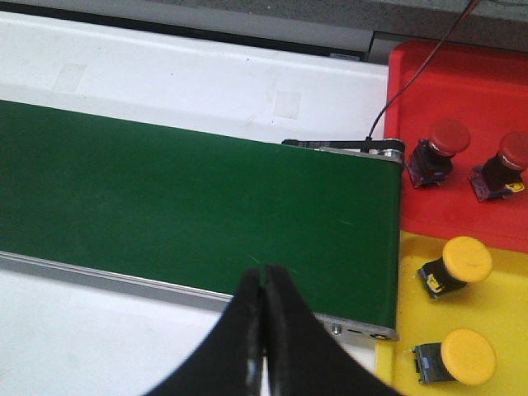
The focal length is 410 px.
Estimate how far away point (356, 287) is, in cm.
32.0
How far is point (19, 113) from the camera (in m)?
0.403
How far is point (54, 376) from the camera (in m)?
0.353
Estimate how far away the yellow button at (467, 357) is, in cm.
30.3
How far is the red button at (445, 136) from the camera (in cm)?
37.0
